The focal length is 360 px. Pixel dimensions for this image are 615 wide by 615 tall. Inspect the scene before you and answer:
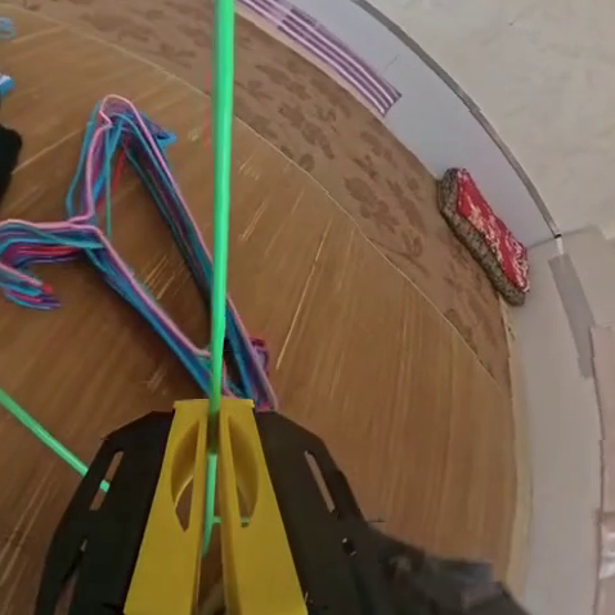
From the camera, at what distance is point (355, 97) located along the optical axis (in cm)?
173.5

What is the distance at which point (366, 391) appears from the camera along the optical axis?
0.66m

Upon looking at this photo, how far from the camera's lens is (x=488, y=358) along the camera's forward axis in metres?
1.23

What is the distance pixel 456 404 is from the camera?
2.959 feet

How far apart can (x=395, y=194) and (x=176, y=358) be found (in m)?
1.13

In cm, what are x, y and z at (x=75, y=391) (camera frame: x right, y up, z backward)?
(-24.5, -8.0, -31.9)

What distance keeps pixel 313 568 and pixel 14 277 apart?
0.38 meters

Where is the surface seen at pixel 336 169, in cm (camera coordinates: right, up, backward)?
(9.7, 41.3, -107.4)

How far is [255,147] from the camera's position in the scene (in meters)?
0.83

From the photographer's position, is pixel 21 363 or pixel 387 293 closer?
pixel 21 363

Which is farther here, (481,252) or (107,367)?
(481,252)

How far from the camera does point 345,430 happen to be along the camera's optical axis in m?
0.57

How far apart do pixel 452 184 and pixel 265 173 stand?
51.13 inches

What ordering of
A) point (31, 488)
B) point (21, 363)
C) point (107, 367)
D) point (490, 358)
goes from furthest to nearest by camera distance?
point (490, 358) > point (107, 367) > point (21, 363) > point (31, 488)

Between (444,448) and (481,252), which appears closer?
(444,448)

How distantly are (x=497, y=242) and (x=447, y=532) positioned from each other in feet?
4.84

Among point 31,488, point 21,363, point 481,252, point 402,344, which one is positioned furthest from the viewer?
point 481,252

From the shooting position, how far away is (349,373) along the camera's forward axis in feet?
2.13

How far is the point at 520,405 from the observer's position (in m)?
1.29

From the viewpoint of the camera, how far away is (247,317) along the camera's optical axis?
1.779 ft

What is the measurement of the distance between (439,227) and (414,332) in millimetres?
791

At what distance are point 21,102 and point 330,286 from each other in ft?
2.22

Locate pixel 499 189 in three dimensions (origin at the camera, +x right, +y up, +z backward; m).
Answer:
(1.092, 0.697, -1.919)
